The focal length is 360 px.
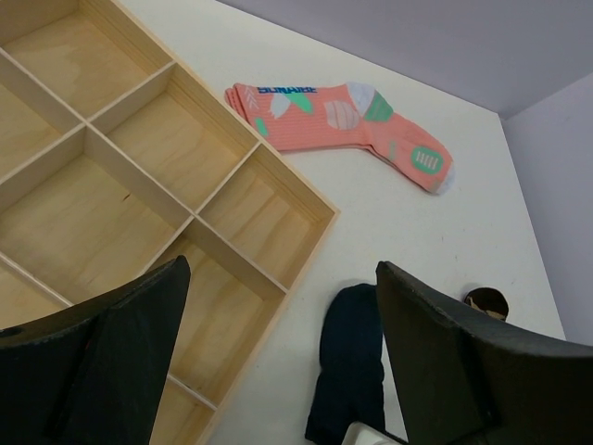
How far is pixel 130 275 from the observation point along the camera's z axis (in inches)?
12.05

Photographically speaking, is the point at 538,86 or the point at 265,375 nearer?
the point at 265,375

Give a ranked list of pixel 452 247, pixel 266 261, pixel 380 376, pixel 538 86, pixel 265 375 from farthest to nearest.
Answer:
pixel 538 86, pixel 452 247, pixel 380 376, pixel 266 261, pixel 265 375

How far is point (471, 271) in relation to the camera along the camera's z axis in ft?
1.835

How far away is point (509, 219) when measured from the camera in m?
0.667

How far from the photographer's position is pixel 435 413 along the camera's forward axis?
87 millimetres

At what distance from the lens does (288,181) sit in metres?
0.388

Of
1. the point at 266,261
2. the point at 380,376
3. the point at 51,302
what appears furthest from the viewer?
the point at 380,376

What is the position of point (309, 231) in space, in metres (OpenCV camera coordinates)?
(0.016, 0.007, 0.414)

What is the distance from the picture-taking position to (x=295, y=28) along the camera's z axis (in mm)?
512

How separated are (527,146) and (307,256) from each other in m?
0.659

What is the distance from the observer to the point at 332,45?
0.550 m

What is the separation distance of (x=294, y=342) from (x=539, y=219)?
0.630 m

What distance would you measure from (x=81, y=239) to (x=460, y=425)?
306 millimetres

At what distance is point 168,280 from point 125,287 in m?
0.018

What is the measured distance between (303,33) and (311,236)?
31.8 cm

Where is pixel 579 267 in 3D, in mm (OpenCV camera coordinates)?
(530, 79, 667)

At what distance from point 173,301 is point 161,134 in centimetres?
27.1

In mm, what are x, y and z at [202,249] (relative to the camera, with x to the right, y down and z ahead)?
(-88, 24, 345)

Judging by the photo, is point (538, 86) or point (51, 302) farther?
point (538, 86)

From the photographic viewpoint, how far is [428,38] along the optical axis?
0.556 meters

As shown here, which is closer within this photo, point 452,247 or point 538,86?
point 452,247

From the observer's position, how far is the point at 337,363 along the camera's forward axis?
1.246 ft
